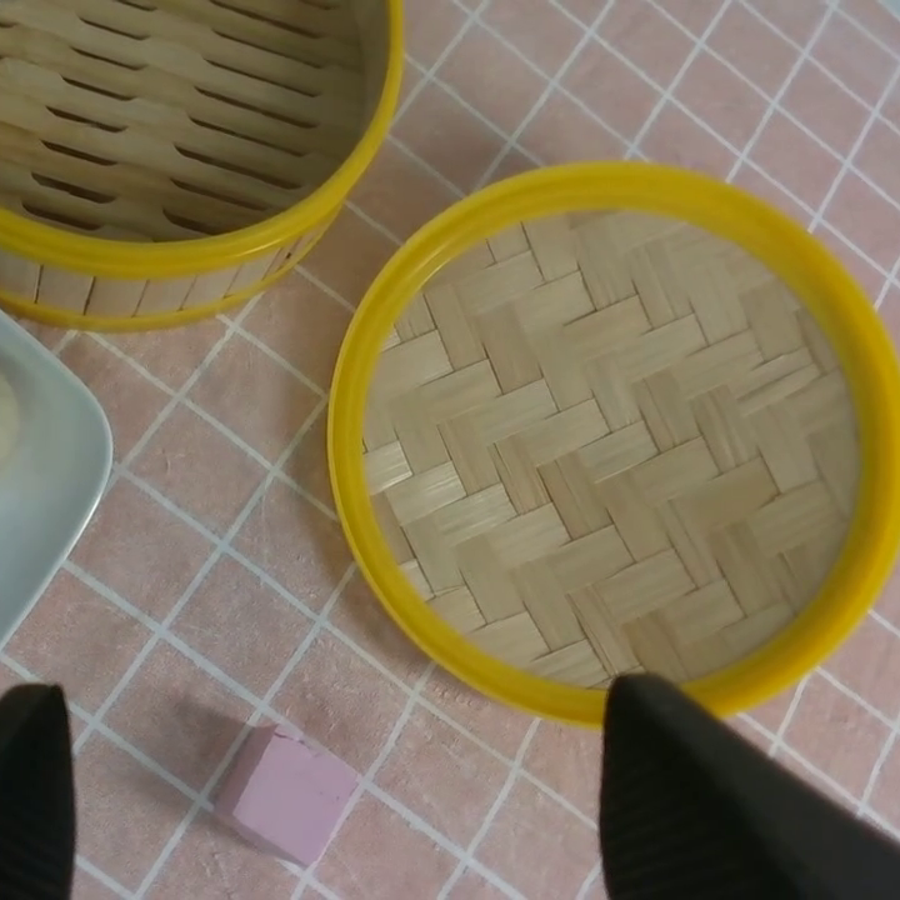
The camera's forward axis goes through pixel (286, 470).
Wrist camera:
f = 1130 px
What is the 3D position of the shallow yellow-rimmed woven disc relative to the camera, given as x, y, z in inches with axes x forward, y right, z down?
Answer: (18.5, 5.4, -0.8)
